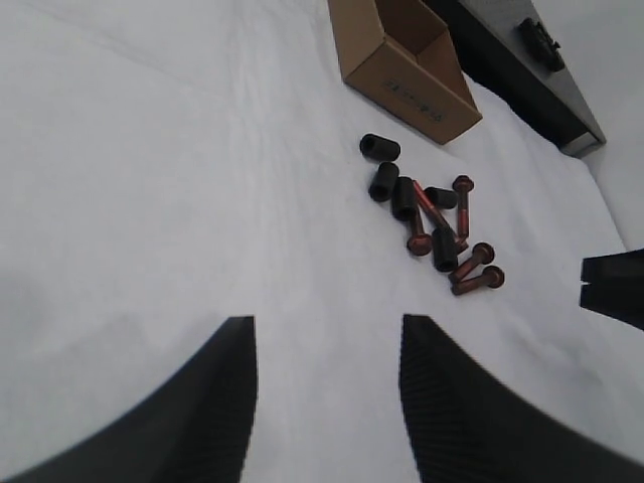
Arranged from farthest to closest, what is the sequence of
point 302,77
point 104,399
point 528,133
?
point 528,133 > point 302,77 > point 104,399

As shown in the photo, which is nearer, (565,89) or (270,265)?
(270,265)

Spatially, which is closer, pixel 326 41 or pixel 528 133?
pixel 326 41

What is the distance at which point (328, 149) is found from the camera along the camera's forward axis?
378 millimetres

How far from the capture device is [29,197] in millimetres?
205

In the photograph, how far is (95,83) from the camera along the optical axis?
0.842 feet

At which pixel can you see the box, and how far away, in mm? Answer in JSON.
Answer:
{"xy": [407, 86], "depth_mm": 452}

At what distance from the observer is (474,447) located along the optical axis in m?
0.069

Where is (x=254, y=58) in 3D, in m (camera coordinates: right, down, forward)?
(-0.051, -0.119, 0.368)

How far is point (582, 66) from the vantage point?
3.407 ft

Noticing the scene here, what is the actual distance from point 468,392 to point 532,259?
1.692 feet

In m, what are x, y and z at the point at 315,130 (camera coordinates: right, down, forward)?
(-0.006, -0.068, 0.378)

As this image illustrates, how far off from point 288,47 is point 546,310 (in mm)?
363

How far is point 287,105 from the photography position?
36.8 cm

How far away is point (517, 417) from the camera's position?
0.075 meters

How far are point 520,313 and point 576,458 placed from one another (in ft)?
1.428

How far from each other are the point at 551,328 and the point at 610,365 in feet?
0.400

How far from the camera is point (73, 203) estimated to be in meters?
0.217
